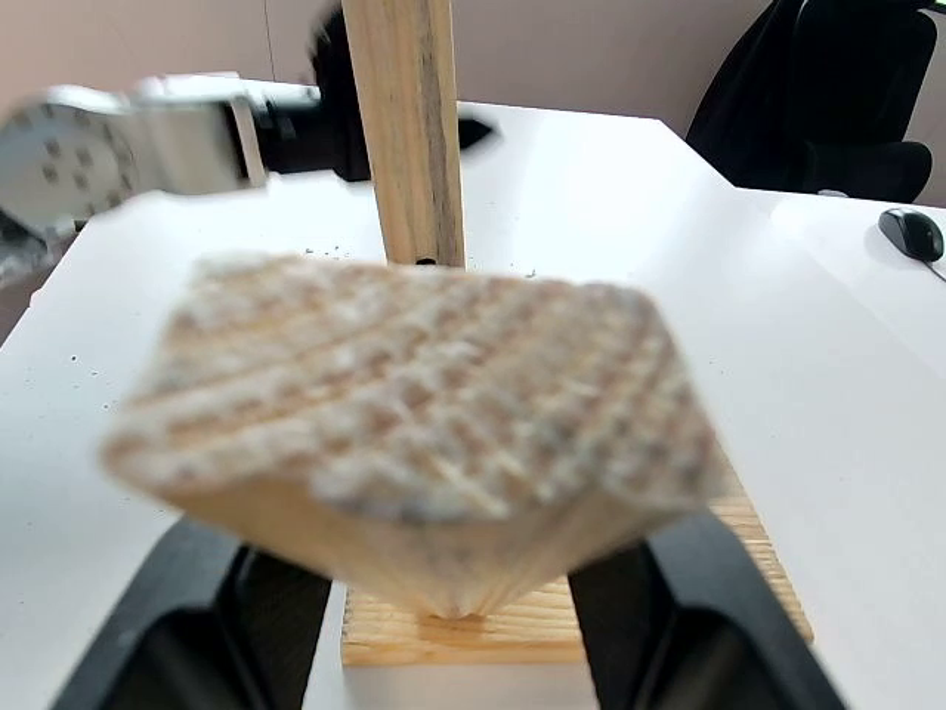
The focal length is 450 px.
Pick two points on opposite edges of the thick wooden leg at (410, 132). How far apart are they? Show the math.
Real span ≈ 2.7 cm
Endpoints: (365, 136), (455, 130)
Span in the image = sqrt((455 - 365)^2 + (136 - 130)^2) = 90 px
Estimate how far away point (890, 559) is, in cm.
28.1
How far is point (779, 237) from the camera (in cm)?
53.9
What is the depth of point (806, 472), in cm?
31.8
